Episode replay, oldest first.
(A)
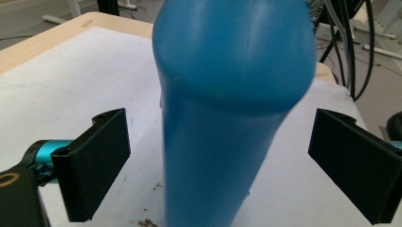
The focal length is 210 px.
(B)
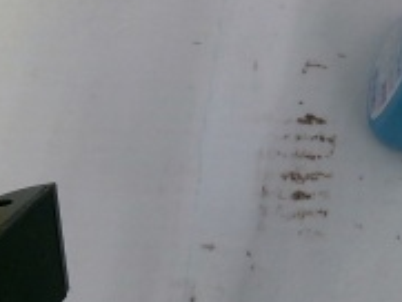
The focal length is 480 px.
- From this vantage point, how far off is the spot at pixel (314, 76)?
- I'd estimate 28.9 centimetres.
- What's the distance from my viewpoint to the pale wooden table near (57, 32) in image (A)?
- Estimated at 41.1 centimetres.
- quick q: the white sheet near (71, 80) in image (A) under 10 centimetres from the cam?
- No
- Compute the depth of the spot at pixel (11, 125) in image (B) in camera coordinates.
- Depth: 31.3 centimetres.
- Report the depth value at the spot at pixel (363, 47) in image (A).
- The camera is 226.6 centimetres from the spot at pixel (363, 47) in image (A).
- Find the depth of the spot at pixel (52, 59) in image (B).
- I'd estimate 31.8 centimetres.
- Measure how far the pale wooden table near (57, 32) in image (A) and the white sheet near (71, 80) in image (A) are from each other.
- approx 20.5 centimetres
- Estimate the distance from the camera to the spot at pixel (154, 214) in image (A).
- The camera is 17.4 centimetres from the spot at pixel (154, 214) in image (A).
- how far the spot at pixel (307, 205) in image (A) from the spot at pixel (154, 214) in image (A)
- roughly 14.6 centimetres
